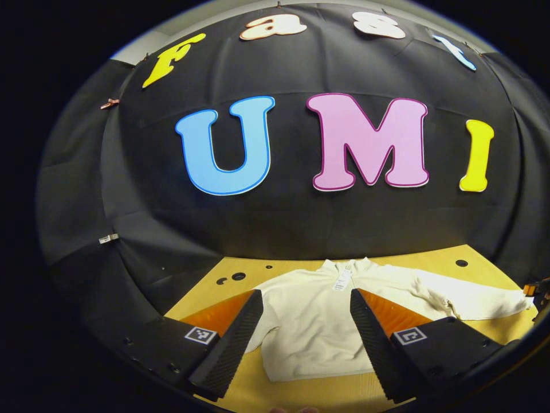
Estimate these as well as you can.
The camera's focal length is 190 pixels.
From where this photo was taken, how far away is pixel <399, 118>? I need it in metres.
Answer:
0.35 metres
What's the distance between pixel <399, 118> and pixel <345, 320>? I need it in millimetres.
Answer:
604 millimetres
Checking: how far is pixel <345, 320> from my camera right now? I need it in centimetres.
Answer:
33 centimetres
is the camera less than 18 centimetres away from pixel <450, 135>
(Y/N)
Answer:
N
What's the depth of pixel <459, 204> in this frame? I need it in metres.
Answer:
0.39 metres
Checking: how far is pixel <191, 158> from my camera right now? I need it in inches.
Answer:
21 inches
